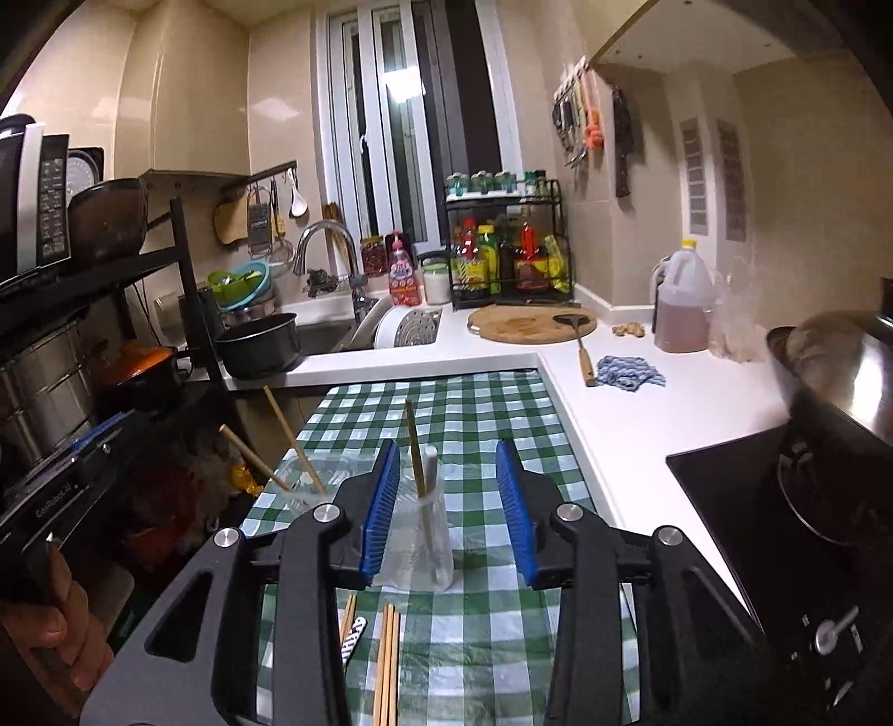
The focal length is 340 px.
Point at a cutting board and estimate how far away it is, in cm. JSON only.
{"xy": [503, 324], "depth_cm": 86.5}
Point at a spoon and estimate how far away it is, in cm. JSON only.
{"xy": [569, 319], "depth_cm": 79.9}
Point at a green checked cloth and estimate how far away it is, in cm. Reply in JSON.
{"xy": [475, 644], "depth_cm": 24.3}
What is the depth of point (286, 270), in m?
1.233
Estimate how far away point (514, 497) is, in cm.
8.8
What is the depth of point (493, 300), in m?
1.103
